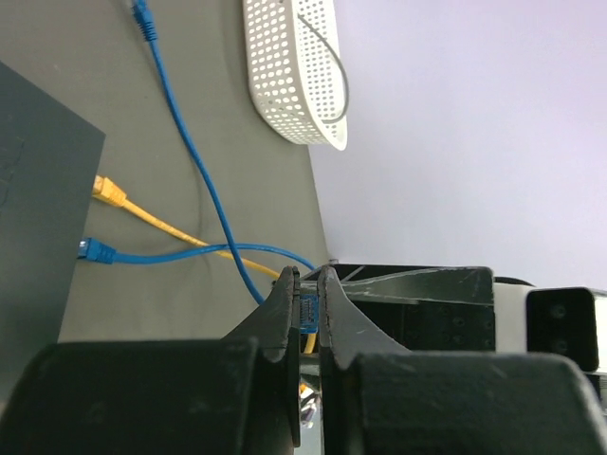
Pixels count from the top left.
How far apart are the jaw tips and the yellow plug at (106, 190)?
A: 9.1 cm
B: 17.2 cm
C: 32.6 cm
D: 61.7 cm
B
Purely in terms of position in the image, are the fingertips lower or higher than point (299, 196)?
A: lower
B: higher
A
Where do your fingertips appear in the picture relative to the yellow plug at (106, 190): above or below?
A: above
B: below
B
